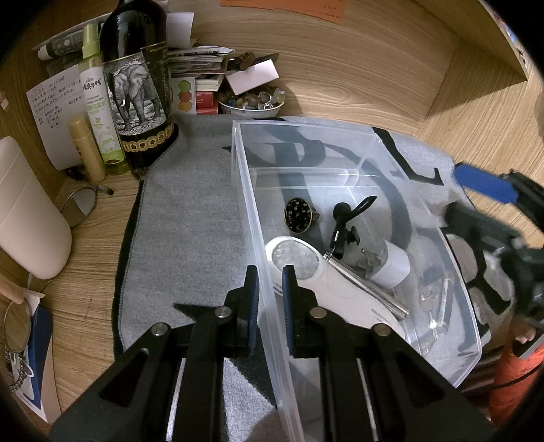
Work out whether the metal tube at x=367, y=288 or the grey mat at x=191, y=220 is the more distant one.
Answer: The farther one is the grey mat.
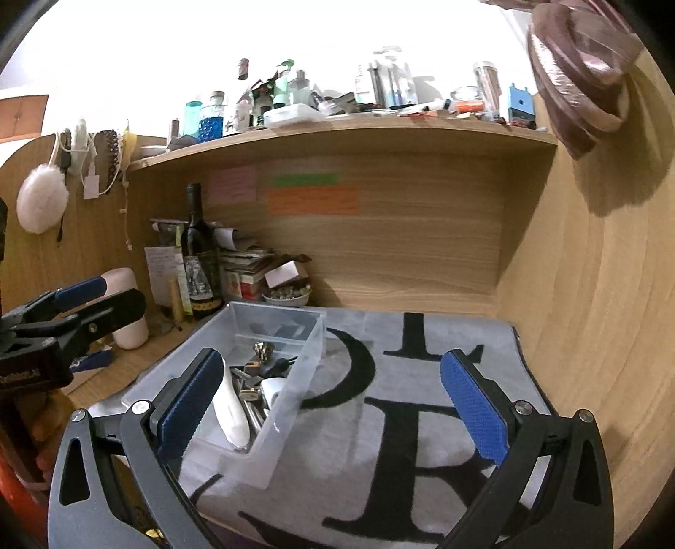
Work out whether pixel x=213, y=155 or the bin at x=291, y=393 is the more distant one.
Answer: The farther one is pixel x=213, y=155.
